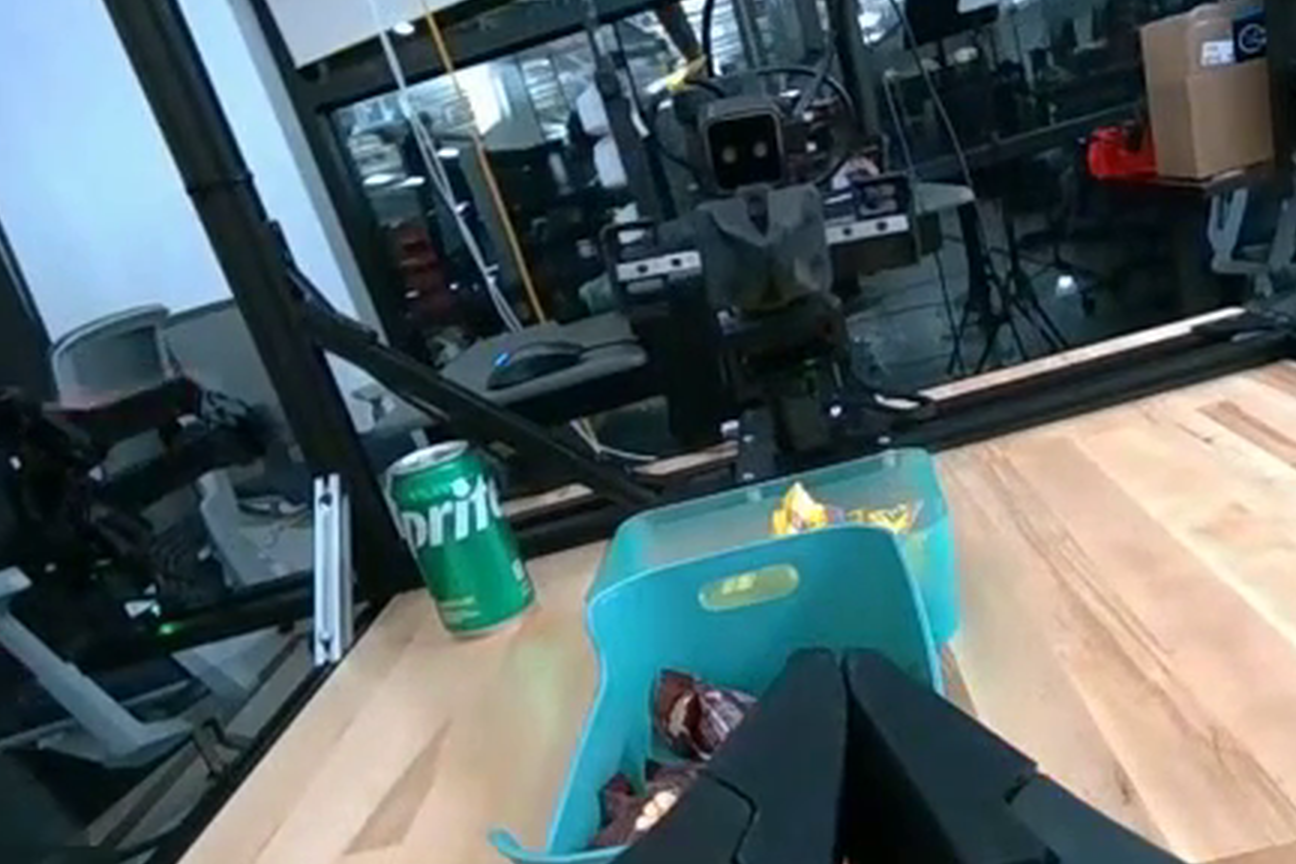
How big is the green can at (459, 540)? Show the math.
True size ≈ 12.4 cm
Opposite edges: (427, 449), (491, 627)
Apparent size = sqrt((491 - 427)^2 + (627 - 449)^2) = 189 px
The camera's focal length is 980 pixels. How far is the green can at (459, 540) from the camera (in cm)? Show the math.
Distance from the camera = focal length * true size / apparent size = 980 * 12.4 / 189 = 64.3 cm
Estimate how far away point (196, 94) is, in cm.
66.1
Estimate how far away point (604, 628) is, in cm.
44.5
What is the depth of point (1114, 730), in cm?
38.8
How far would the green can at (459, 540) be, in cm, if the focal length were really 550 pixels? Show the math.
Distance from the camera = focal length * true size / apparent size = 550 * 12.4 / 189 = 36.1 cm
